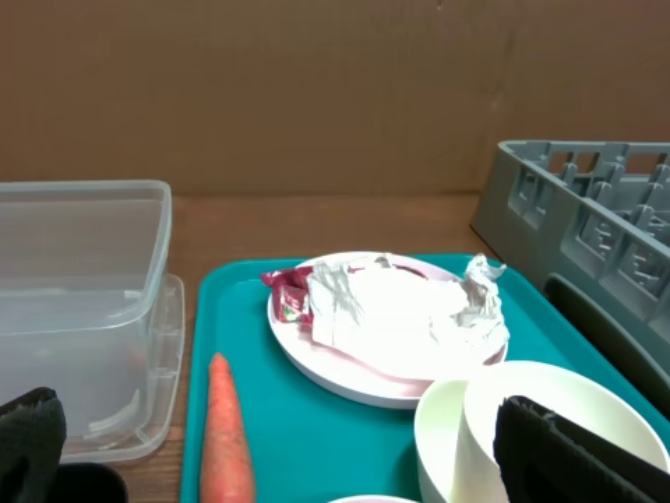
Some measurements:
<question>Measure the gap from the fingertips to the carrot @ (226, 465). (in inches) Leave out the unit.</question>
<answer>6.3</answer>
